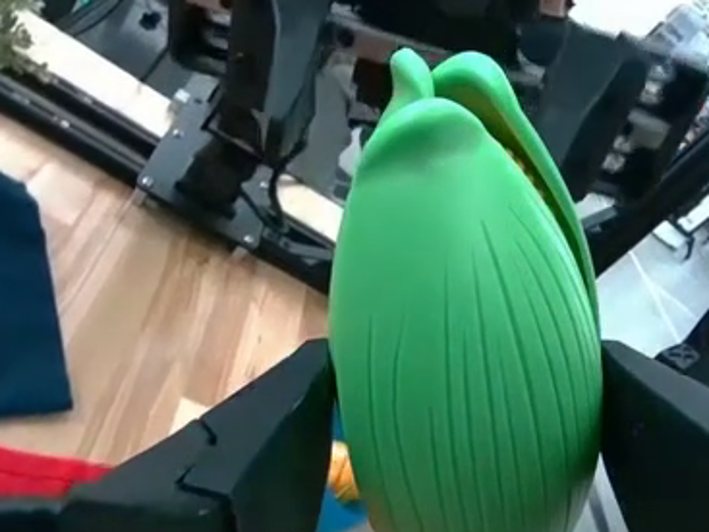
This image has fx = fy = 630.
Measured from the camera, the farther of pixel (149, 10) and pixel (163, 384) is pixel (149, 10).
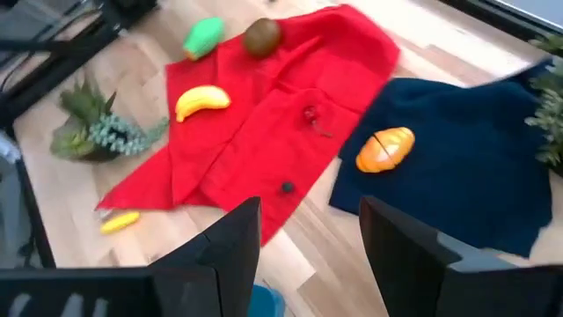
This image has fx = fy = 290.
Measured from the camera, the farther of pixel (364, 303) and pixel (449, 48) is pixel (449, 48).
